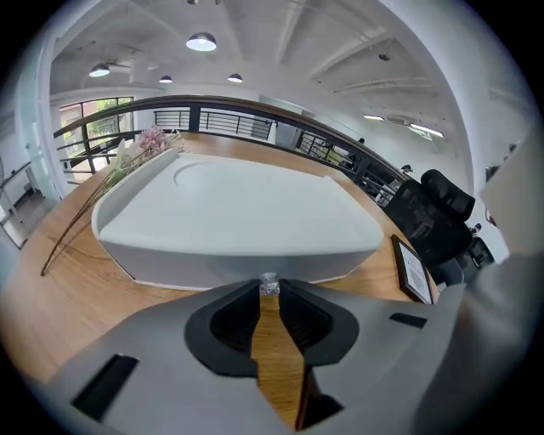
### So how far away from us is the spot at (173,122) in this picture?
418.7 cm

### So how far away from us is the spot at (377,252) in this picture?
22.8 cm

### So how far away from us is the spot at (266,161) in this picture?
43.3 cm

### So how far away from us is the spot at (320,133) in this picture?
71.3 cm

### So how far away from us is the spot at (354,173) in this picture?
90.5 cm

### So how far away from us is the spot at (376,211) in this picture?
40.7 cm

